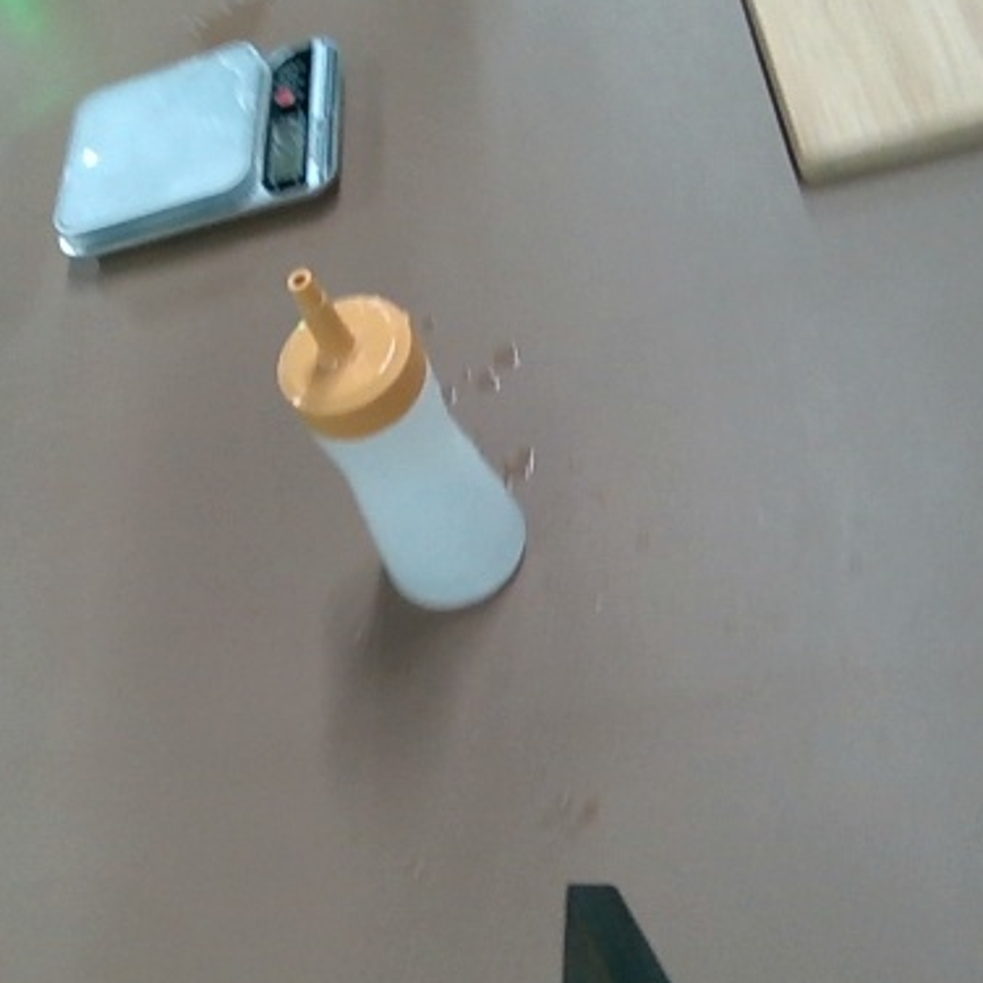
Prompt: From the wrist camera's point of view, how high or low is the sauce relative to the gripper's aim (inches)?
Response: Jog 2.4 in up.

Prompt: Looking at the image, how far left or right of the fingertips is the sauce (inches)?
Response: 1.5 in right to line up with the sauce.

Prompt: i need the depth for the sauce
Report lengths in inches.
Response: 15.4 in.

